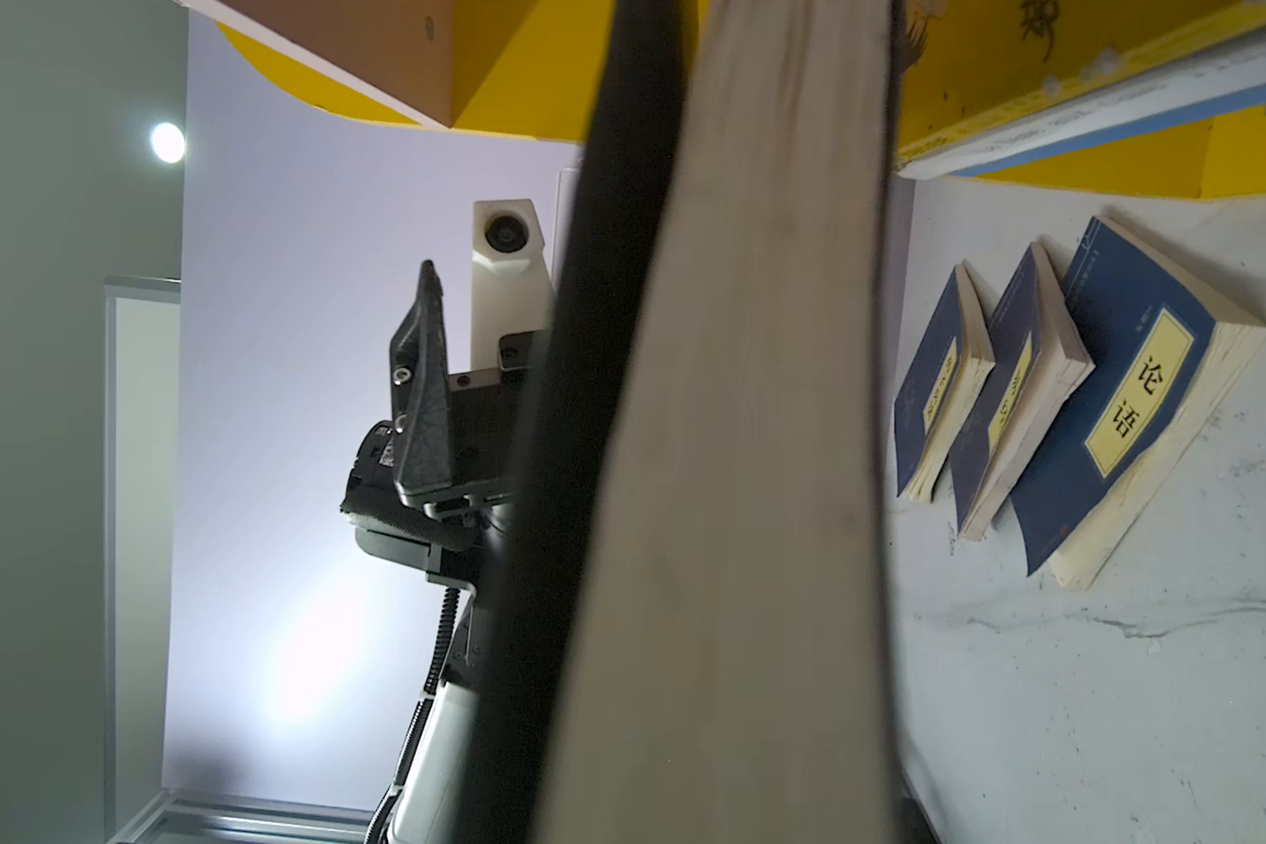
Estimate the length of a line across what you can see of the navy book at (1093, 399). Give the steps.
Actual size ≈ 18.5 cm
Opposite edges: (1025, 543), (1158, 265)
Size in the image = √((1158 - 1025)² + (543 - 265)²) = 308 px
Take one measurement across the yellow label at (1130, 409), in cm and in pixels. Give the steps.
Actual size ≈ 8.9 cm
Opposite edges: (1096, 467), (1181, 323)
Size in the image = √((1181 - 1096)² + (467 - 323)²) = 167 px
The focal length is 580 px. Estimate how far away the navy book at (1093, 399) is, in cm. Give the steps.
Distance from the camera = focal length · actual size / size in the image = 580 · 18.5 / 308 = 34.8 cm
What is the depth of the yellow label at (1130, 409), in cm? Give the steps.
Distance from the camera = focal length · actual size / size in the image = 580 · 8.9 / 167 = 30.9 cm
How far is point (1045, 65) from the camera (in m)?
0.140
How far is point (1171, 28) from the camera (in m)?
0.104
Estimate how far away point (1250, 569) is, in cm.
26.6
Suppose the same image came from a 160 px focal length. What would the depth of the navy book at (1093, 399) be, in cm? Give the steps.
Distance from the camera = focal length · actual size / size in the image = 160 · 18.5 / 308 = 9.6 cm
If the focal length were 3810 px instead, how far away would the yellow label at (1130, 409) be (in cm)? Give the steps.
Distance from the camera = focal length · actual size / size in the image = 3810 · 8.9 / 167 = 203.0 cm
